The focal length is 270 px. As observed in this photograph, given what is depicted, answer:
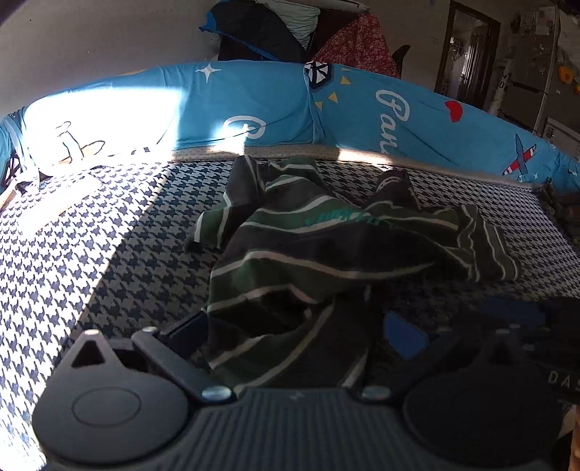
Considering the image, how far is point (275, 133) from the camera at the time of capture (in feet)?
1.543

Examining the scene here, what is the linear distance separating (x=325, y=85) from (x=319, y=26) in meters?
0.977

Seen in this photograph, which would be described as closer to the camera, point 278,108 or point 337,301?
point 337,301

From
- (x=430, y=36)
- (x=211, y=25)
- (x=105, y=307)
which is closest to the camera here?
(x=105, y=307)

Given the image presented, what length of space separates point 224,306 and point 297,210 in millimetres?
119

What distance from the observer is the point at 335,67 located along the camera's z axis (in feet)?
1.443

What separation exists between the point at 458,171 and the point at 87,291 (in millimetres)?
714

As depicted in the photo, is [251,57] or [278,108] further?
[251,57]

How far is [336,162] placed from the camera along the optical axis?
1.558ft

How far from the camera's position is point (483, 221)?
38.6 cm

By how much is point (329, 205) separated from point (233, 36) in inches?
46.82

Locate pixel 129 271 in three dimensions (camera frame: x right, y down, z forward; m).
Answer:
(-0.181, 0.023, 0.252)

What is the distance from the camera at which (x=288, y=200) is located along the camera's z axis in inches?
11.50

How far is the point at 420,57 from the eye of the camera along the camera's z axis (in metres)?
2.765

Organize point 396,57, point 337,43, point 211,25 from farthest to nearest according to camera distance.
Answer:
point 396,57
point 337,43
point 211,25

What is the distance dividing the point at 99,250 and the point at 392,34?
4.047 m

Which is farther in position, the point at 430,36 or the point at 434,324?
the point at 430,36

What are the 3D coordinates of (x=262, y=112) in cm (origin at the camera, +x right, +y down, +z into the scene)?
(-6.4, -25.2, 45.0)

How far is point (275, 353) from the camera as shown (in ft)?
0.648

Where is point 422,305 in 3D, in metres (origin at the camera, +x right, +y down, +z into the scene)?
(0.135, 0.060, 0.263)

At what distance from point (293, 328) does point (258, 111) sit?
0.401m

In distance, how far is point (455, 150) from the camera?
0.530 m

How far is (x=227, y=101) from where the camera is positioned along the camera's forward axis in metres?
0.430
